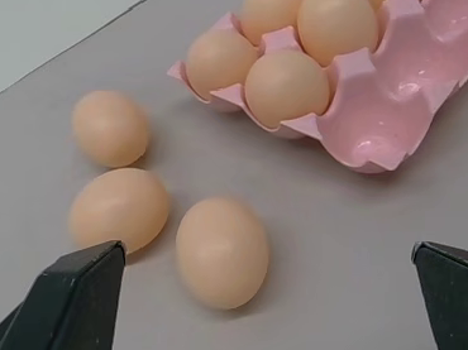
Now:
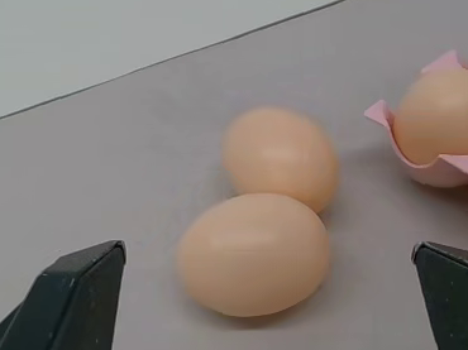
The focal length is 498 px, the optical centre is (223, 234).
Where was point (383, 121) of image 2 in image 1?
[178, 76]
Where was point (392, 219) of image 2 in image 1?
[203, 145]
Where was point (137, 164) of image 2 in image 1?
[34, 151]
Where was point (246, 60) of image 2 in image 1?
[104, 51]
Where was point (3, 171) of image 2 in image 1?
out of view
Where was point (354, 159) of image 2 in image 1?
[179, 110]
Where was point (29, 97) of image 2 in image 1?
out of view
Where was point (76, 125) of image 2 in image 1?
out of view
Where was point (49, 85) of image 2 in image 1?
out of view
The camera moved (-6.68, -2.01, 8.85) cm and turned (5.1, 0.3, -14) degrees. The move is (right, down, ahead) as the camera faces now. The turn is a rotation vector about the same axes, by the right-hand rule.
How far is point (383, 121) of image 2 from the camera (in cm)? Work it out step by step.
Same point in image 1: (178, 76)
Lens distortion: small
Corrected for the turn = (178, 76) rotated by (-5.1, -0.3, 14) degrees = (210, 117)
Shift in x = 210 − 383 = -173 px
Pixels from centre = 210 − 223 = -13 px
Depth = (focal length × move right − pixels from centre × move ahead) ÷ shift = (498 × (-6.68) − (-13) × 8.85) ÷ (-173) = (-3326.64 − (-115.05)) ÷ (-173) = -3211.59 ÷ (-173) = 18.6 cm
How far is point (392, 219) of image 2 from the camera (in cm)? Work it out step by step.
Same point in image 1: (203, 145)
Lens distortion: small
Corrected for the turn = (203, 145) rotated by (-5.1, -0.3, 14) degrees = (217, 187)
Shift in x = 217 − 392 = -175 px
Pixels from centre = 217 − 223 = -6 px
Depth = (focal length × move right − pixels from centre × move ahead) ÷ shift = (498 × (-6.68) − (-6) × 8.85) ÷ (-175) = (-3326.64 − (-53.1)) ÷ (-175) = -3273.54 ÷ (-175) = 18.7 cm
